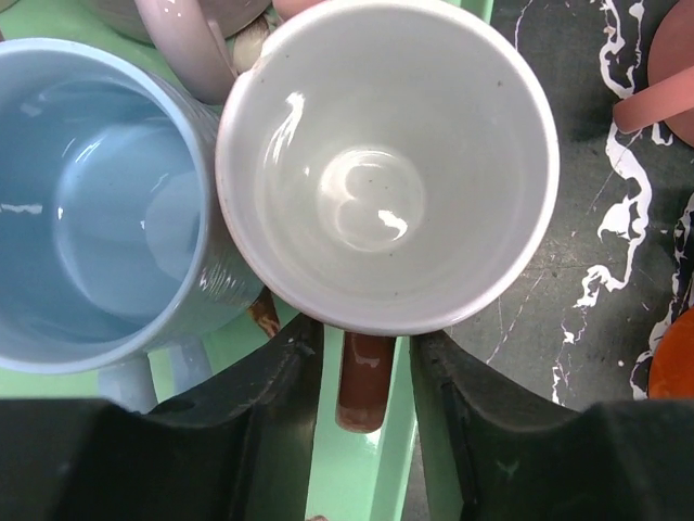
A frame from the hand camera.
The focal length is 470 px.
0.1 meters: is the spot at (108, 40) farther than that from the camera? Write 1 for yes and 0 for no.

1

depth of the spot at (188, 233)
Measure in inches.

That's 8.4 inches.

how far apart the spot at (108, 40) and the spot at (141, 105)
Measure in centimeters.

Just about 6.0 centimeters.

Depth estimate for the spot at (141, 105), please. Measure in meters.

The camera is 0.180 meters from the spot at (141, 105).

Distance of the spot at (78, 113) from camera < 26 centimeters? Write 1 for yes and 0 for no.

1

